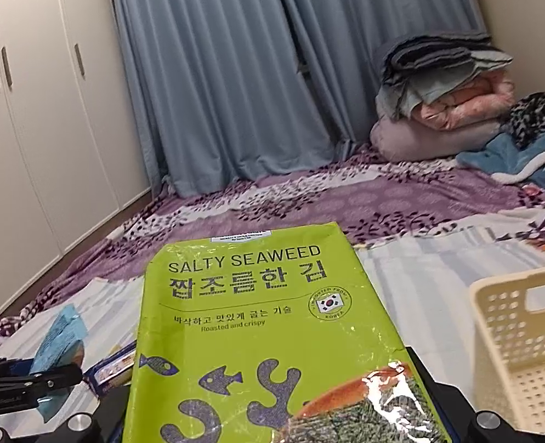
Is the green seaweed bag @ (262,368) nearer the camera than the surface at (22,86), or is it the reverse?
The green seaweed bag @ (262,368).
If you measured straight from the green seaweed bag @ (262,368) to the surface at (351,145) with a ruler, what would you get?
~1.58 metres.
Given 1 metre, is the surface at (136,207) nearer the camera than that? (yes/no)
No.
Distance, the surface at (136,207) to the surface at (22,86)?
~0.84 metres.
